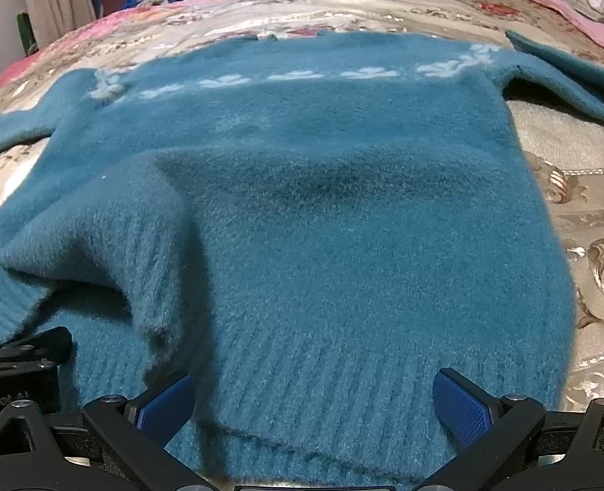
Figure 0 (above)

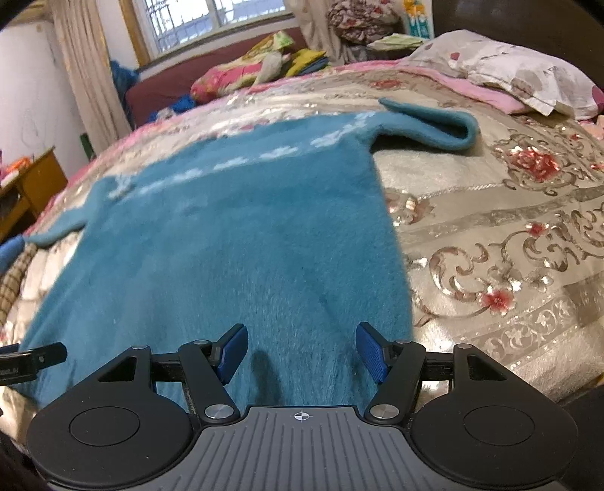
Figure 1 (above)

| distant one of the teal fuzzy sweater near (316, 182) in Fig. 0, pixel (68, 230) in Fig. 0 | The teal fuzzy sweater near (316, 182) in Fig. 0. |
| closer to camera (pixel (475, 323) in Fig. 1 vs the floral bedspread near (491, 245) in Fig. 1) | Pixel (475, 323) in Fig. 1. |
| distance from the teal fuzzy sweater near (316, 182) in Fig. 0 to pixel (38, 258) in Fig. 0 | 17 cm. |
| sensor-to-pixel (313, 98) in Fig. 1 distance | 67 cm. |
